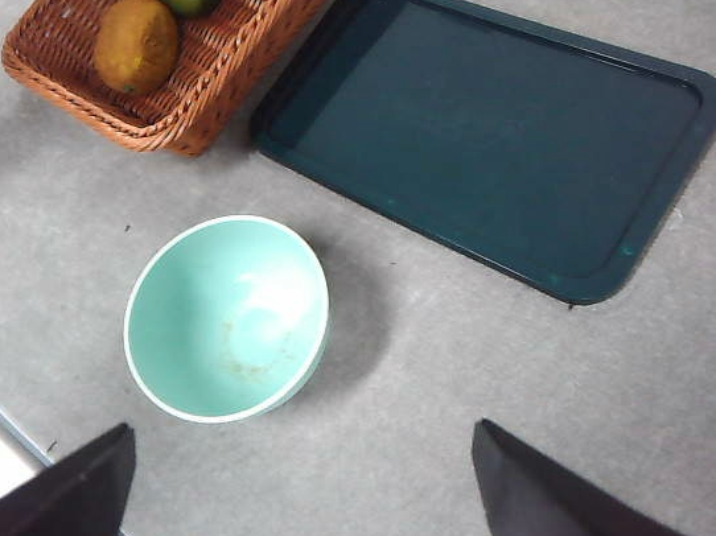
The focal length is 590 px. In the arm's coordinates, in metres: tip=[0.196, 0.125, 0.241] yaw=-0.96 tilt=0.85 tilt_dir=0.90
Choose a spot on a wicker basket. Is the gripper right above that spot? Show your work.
Wicker basket: at (230, 45)
Going straight down, the gripper lands at: (429, 523)
Gap right in the image ≈ -0.096 m
Gap up in the image ≈ 0.287 m
Image right, in the arm's axes = (cos(yaw), sin(yaw)) = (cos(-0.96), sin(-0.96)) = (0.574, -0.819)
Image up, in the arm's axes = (-sin(yaw), cos(yaw)) = (0.819, 0.574)
Move = gap right × image right + gap up × image up = -0.096 × (0.574, -0.819) + 0.287 × (0.819, 0.574) = (0.180, 0.243) m
Target = tip + move = (0.196, 0.125) + (0.180, 0.243) = (0.376, 0.368) m
Distance to move = √(0.180² + 0.243²) = 0.302 m
Lined up (within 0.02 m)? 0.302 ≥ 0.02, so no
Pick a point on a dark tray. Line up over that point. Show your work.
Dark tray: at (535, 147)
Going straight down, the gripper lands at: (429, 523)
Gap right in the image ≈ 0.083 m
Gap up in the image ≈ 0.216 m
Image right, in the arm's axes = (cos(yaw), sin(yaw)) = (cos(-0.96), sin(-0.96)) = (0.574, -0.819)
Image up, in the arm's axes = (-sin(yaw), cos(yaw)) = (0.819, 0.574)
Move = gap right × image right + gap up × image up = 0.083 × (0.574, -0.819) + 0.216 × (0.819, 0.574) = (0.225, 0.056) m
Target = tip + move = (0.196, 0.125) + (0.225, 0.056) = (0.421, 0.181) m
Distance to move = √(0.225² + 0.056²) = 0.232 m
Lined up before moving (within 0.02 m)? 0.232 ≥ 0.02, so no
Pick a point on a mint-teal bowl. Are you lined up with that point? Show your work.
Mint-teal bowl: at (227, 320)
Going straight down, the gripper lands at: (429, 523)
Gap right in the image ≈ -0.118 m
Gap up in the image ≈ 0.125 m
Image right, in the arm's axes = (cos(yaw), sin(yaw)) = (cos(-0.96), sin(-0.96)) = (0.574, -0.819)
Image up, in the arm's axes = (-sin(yaw), cos(yaw)) = (0.819, 0.574)
Move = gap right × image right + gap up × image up = -0.118 × (0.574, -0.819) + 0.125 × (0.819, 0.574) = (0.035, 0.168) m
Target = tip + move = (0.196, 0.125) + (0.035, 0.168) = (0.231, 0.293) m
Distance to move = √(0.035² + 0.168²) = 0.172 m
Lined up (within 0.02 m)? 0.172 ≥ 0.02, so no
